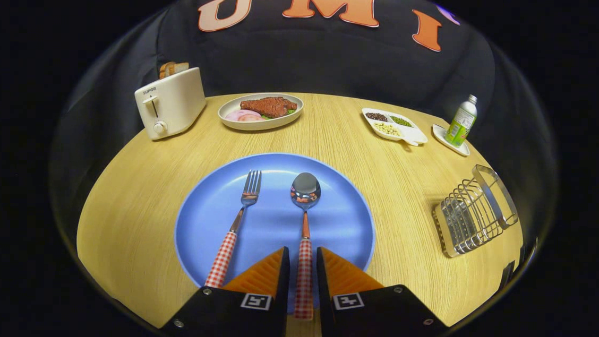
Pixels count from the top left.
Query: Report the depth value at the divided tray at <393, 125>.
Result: 14.1 in
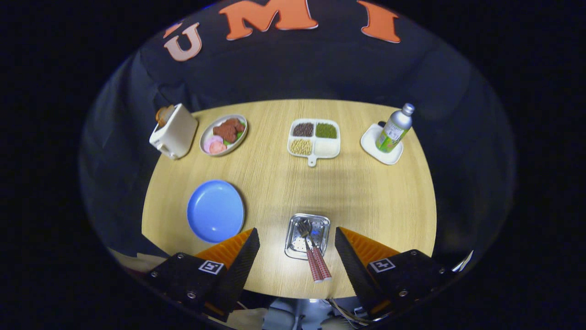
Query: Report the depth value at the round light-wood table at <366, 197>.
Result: 13.7 in
